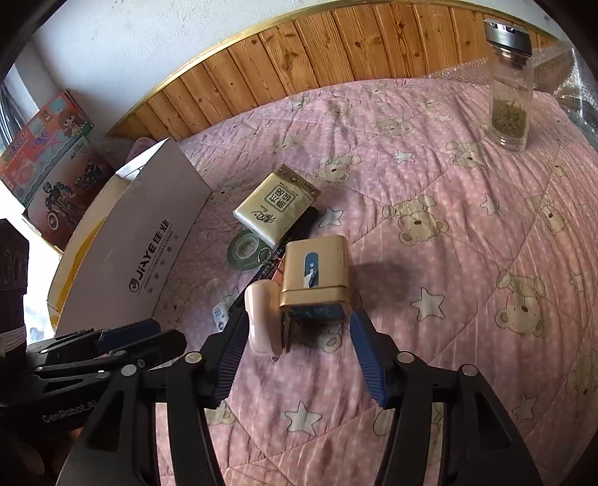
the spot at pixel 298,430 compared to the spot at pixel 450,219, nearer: the spot at pixel 298,430
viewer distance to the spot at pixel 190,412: 50 millimeters
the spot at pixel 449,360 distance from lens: 123 millimeters
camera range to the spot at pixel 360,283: 182 millimeters
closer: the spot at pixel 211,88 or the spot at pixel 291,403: the spot at pixel 291,403
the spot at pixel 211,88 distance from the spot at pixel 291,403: 720 millimeters
